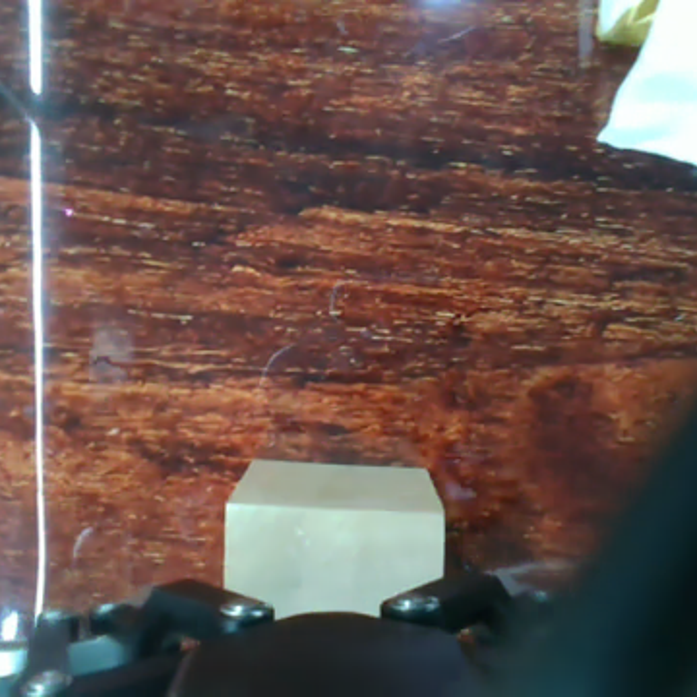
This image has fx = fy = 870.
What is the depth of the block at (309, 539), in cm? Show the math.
Physical span ≈ 5.6 cm
Edges: (225, 539), (444, 539)
Span in the image = 444 - 225 = 219 px
Depth = focal length * physical span / span in the image = 870 * 5.6 / 219 = 22.2 cm
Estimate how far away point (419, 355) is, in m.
0.282
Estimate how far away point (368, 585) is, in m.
0.216
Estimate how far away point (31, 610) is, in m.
0.286
